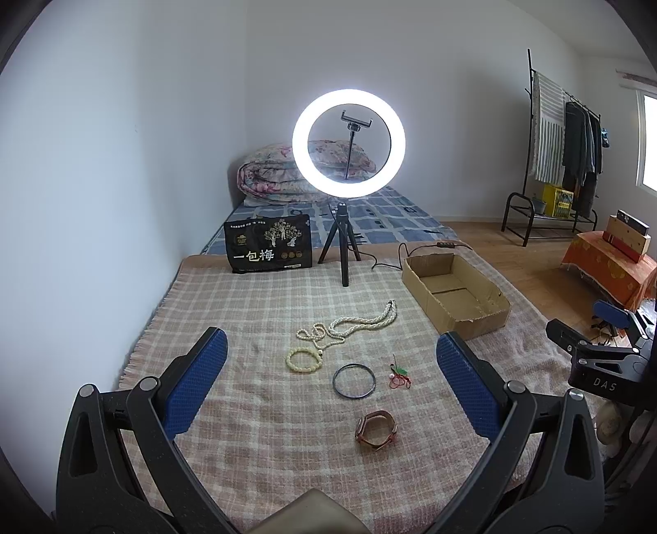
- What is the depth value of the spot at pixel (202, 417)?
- Approximately 296 millimeters
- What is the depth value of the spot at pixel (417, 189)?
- Approximately 1879 millimeters
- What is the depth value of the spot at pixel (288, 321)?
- Approximately 507 millimeters
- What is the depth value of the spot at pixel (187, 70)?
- Approximately 565 millimeters
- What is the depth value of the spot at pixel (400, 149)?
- Approximately 530 millimeters
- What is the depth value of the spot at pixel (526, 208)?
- Approximately 1721 millimeters
